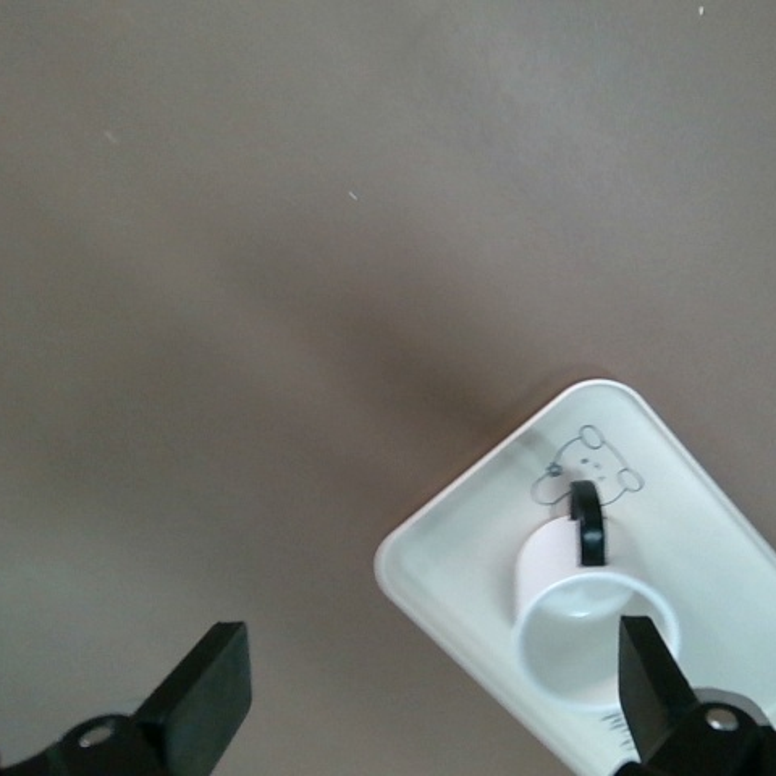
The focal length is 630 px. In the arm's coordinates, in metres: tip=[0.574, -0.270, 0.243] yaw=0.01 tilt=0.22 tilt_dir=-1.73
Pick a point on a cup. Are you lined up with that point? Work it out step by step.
Cup: at (579, 621)
Going straight down, the gripper lands at: (474, 373)
Error right in the picture: about 0.071 m
Error up in the picture: about -0.181 m
Picture right, in the arm's axes = (cos(yaw), sin(yaw)) = (cos(0.01), sin(0.01)) = (1.000, 0.010)
Picture up, in the arm's axes = (-sin(yaw), cos(yaw)) = (-0.010, 1.000)
Move = error right * picture right + error up * picture up = 0.071 * (1.000, 0.010) + (-0.181) * (-0.010, 1.000) = (0.073, -0.180) m
Goal = tip + move = (0.574, -0.270) + (0.073, -0.180) = (0.647, -0.450) m
Length of the move = sqrt(0.073^2 + (-0.180)^2) = 0.194 m
Lined up (within 0.02 m)? 0.194 >= 0.02, so no
